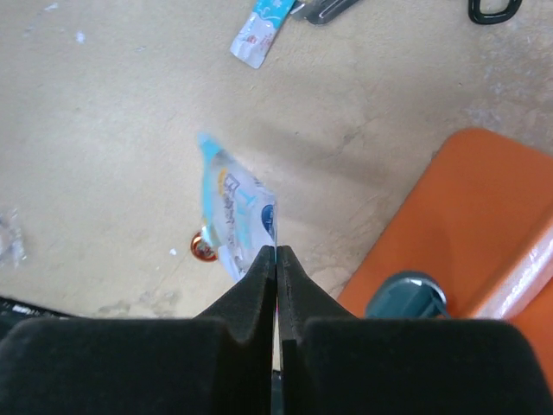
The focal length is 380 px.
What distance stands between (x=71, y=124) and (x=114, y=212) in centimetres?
7.1

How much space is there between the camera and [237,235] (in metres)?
0.159

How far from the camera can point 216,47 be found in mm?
243

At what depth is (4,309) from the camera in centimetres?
32.5

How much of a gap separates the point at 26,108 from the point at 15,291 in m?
0.164

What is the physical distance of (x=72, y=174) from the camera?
0.908 feet

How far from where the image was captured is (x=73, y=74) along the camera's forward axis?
0.811 feet

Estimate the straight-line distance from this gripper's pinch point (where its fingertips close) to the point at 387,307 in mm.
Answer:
88

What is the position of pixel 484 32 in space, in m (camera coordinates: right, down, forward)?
(0.136, -0.114, 0.243)

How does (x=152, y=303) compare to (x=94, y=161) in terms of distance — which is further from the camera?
(x=152, y=303)

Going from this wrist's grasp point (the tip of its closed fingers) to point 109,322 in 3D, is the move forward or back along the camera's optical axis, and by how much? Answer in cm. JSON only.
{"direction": "back", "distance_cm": 11.5}

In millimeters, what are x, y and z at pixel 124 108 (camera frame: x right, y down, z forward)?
(-104, -68, 258)

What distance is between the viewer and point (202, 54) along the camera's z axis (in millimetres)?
245

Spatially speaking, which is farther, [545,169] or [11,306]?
[11,306]

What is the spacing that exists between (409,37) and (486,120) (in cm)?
8.5

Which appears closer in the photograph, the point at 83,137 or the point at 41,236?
the point at 83,137

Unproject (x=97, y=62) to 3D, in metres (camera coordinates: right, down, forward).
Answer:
(-0.116, -0.094, 0.245)

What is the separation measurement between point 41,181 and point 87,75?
9.0cm

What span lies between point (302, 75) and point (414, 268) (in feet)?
0.478

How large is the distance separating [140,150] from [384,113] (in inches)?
6.92

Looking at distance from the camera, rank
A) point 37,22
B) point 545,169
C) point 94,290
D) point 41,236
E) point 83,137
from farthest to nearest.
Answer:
1. point 94,290
2. point 41,236
3. point 83,137
4. point 37,22
5. point 545,169

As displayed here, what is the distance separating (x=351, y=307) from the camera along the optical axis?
29.6 cm

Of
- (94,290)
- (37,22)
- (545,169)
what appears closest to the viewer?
(545,169)

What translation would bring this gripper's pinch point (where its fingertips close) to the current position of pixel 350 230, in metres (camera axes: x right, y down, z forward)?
(0.060, 0.001, 0.155)

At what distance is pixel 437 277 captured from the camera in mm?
212

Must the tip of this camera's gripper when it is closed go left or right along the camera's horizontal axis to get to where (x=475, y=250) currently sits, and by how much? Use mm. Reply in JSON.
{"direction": "right", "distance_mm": 104}

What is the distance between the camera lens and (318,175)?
0.283 m
